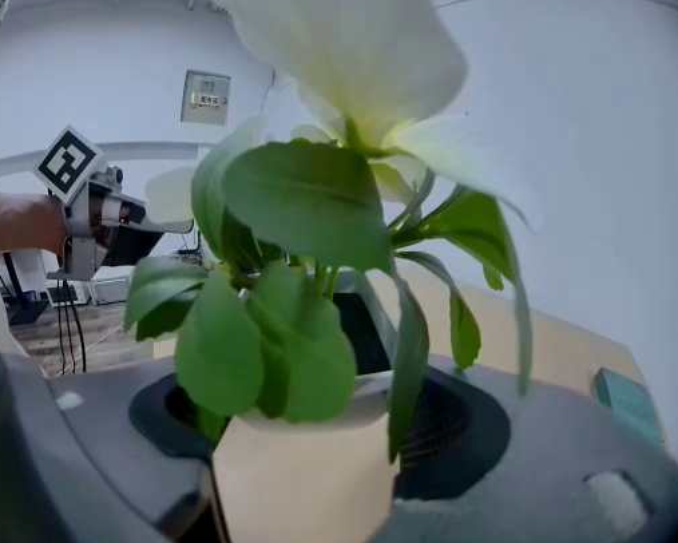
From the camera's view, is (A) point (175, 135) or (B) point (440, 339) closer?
(B) point (440, 339)

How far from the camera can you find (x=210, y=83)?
1.219 meters

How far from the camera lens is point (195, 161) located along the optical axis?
1479 mm

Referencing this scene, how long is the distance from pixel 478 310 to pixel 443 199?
49.8cm

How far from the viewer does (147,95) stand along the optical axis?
89.4 cm

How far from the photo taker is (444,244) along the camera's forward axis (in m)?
0.861

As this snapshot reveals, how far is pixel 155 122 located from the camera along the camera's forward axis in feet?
3.466

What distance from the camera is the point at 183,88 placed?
1.088 metres

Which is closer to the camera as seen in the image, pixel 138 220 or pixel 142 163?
pixel 138 220

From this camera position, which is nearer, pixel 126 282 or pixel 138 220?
pixel 138 220

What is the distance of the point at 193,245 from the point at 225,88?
1631 millimetres

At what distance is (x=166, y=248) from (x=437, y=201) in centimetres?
221.8

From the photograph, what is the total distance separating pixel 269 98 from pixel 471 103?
1.963m

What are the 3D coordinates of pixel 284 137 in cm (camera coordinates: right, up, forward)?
(-45.3, 116.5, 148.9)

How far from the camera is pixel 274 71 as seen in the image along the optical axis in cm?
144.7

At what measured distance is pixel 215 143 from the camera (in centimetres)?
150.4

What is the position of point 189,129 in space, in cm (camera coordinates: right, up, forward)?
(-134.5, 129.9, 128.3)
